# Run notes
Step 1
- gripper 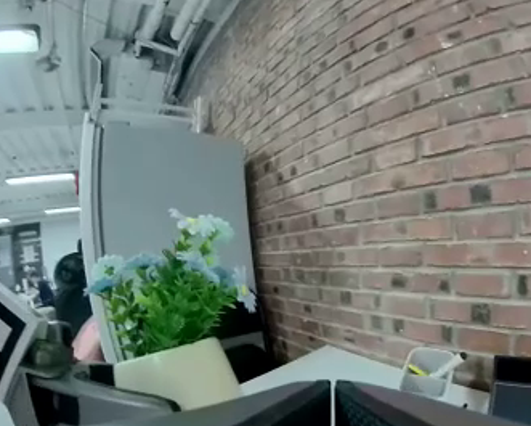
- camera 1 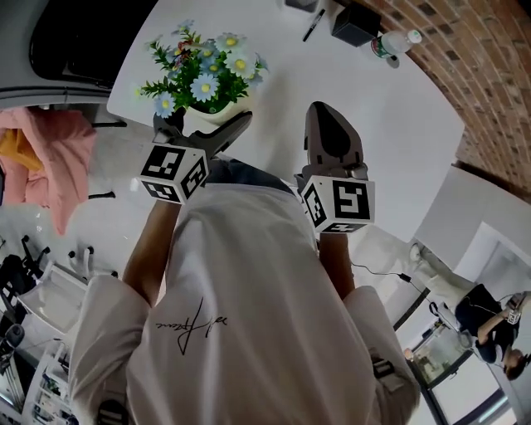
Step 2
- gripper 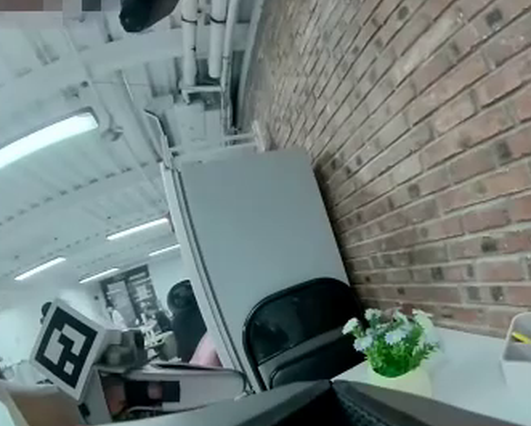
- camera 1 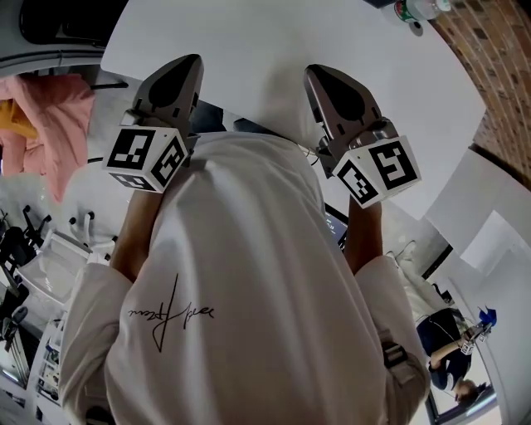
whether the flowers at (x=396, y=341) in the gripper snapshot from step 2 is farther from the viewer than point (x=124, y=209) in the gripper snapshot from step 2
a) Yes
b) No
b
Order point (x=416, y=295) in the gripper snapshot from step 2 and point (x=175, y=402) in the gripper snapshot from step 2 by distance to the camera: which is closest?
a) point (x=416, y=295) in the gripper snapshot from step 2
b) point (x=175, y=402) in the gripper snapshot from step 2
b
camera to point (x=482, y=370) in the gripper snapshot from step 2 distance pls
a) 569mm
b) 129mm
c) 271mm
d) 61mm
c
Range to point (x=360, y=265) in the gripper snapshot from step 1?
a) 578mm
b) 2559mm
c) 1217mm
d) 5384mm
a
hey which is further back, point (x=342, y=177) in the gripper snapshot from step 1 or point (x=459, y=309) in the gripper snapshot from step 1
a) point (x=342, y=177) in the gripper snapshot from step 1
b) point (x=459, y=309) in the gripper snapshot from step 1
a
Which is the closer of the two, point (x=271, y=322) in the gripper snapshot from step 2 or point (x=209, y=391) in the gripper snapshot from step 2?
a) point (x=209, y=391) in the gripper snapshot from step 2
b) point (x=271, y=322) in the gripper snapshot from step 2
a
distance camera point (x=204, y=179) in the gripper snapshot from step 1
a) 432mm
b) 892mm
b
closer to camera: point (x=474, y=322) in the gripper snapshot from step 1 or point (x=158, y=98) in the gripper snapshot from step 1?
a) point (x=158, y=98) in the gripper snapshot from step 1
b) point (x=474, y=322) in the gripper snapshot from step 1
b
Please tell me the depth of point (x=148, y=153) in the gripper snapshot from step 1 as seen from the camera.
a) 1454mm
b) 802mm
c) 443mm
b
